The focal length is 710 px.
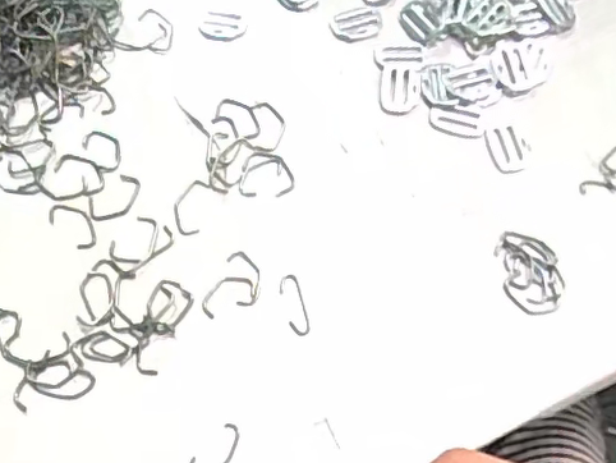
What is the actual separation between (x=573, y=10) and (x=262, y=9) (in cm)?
20.8

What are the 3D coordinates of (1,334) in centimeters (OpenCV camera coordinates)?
(-17.1, 5.8, 40.0)

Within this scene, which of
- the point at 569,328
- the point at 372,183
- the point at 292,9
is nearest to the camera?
the point at 569,328

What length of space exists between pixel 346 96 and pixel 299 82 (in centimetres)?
3.2

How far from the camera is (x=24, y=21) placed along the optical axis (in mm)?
460

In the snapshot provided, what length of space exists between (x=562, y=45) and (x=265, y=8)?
0.652 feet

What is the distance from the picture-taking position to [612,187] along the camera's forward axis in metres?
0.428

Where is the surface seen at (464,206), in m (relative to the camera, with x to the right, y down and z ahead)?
(0.094, -0.015, 0.426)

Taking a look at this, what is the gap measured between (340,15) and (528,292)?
0.724 feet

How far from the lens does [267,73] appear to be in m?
0.463

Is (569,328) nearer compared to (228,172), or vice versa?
(569,328)

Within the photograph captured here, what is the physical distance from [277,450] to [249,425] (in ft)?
0.065

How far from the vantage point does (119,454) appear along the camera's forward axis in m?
0.375

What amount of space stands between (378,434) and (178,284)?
5.47 inches

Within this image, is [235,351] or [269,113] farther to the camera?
[269,113]

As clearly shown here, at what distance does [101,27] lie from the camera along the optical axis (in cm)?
47.5

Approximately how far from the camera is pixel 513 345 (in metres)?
0.388

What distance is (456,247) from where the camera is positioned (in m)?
0.417

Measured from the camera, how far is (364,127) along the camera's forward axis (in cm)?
44.5

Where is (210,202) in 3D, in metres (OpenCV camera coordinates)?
(-0.059, -0.017, 0.428)

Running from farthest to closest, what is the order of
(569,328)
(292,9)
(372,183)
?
(292,9) > (372,183) > (569,328)

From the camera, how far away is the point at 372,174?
1.424 feet
